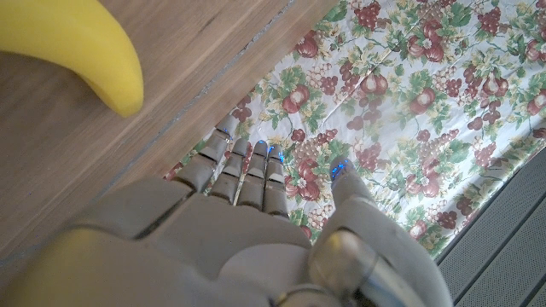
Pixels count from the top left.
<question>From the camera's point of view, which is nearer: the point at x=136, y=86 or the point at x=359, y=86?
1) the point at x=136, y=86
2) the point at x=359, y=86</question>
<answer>1) the point at x=136, y=86</answer>
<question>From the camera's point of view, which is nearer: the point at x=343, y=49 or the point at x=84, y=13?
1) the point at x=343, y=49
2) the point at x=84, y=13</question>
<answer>2) the point at x=84, y=13</answer>
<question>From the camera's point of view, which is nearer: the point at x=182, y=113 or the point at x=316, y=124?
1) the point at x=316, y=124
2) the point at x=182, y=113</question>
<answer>2) the point at x=182, y=113</answer>
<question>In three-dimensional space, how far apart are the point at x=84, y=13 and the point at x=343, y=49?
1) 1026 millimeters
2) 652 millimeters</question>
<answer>2) 652 millimeters</answer>
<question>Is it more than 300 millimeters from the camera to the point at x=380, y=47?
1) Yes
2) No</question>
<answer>1) Yes</answer>
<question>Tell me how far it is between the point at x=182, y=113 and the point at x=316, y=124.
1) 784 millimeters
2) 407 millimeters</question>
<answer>2) 407 millimeters</answer>
